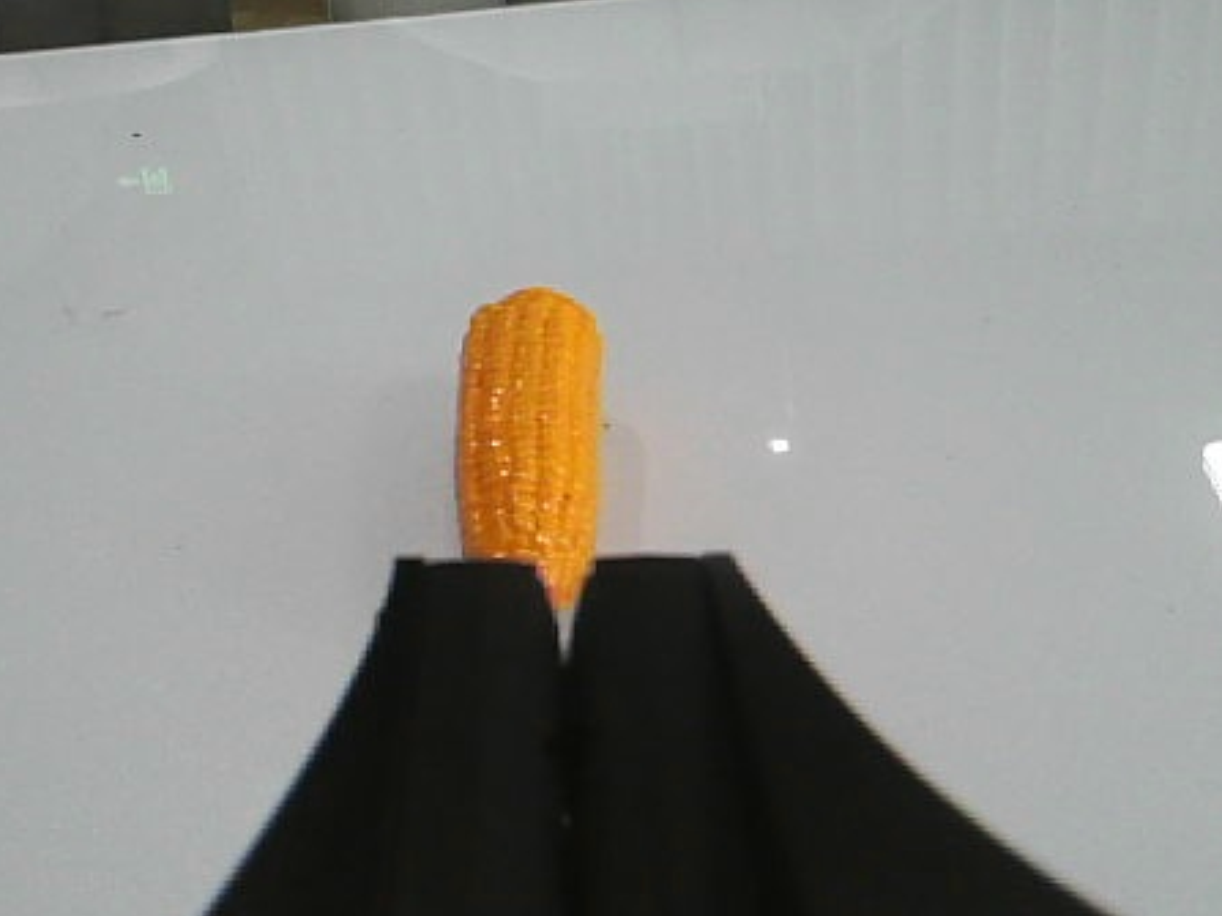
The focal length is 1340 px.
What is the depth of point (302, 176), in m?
0.676
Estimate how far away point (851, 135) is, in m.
0.646
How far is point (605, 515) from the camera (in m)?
0.412
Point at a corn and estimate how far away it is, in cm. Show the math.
Pixel: (531, 354)
Opposite edges: (457, 447), (597, 447)
Size in pixels = 597 - 457 = 140 px
Actual size ≈ 4.1 cm
Depth = focal length · actual size / size in pixels = 1340 · 4.1 / 140 = 39.2 cm
